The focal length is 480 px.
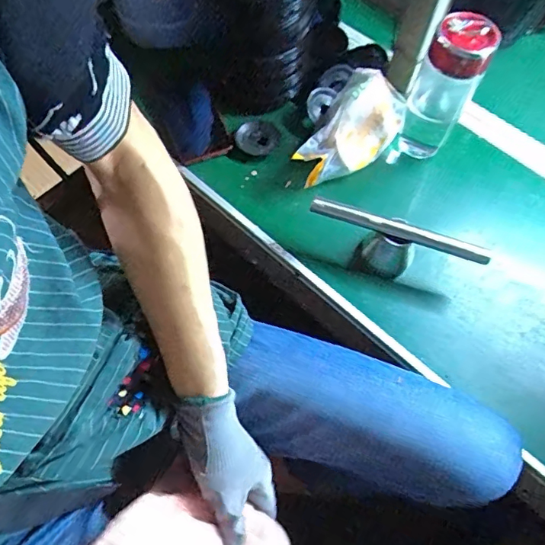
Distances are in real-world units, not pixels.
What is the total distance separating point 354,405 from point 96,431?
8.93 inches

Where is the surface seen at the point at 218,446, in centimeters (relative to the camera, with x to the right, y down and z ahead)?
(-4.6, 14.9, 41.2)

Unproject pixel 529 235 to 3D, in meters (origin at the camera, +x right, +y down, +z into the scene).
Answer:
(0.340, -0.048, 0.650)

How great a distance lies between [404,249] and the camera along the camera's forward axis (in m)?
0.551

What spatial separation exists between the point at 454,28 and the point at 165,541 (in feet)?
1.935

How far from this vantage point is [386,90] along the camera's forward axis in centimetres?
65.7

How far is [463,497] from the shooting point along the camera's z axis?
467 mm

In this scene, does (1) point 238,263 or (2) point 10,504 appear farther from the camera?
(1) point 238,263

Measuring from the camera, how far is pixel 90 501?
0.417 m

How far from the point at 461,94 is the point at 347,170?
0.155m

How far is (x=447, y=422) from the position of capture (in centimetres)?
44.0

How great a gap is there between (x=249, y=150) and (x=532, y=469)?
0.496 meters

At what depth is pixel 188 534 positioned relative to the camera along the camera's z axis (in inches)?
15.66

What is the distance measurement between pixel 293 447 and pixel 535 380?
0.280 m

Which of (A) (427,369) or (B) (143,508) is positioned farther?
(A) (427,369)

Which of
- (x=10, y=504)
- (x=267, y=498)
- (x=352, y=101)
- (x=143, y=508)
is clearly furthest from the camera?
(x=352, y=101)

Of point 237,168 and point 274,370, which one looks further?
point 237,168

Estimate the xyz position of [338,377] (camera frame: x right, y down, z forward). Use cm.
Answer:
(6.2, 10.0, 46.0)

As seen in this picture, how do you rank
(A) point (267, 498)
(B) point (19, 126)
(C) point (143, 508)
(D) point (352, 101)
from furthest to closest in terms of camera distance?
(D) point (352, 101) → (A) point (267, 498) → (C) point (143, 508) → (B) point (19, 126)

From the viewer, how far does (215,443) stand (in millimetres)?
410

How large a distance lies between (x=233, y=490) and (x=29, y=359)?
0.209 meters

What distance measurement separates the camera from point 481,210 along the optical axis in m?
0.641

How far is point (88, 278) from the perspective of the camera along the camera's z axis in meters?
0.395
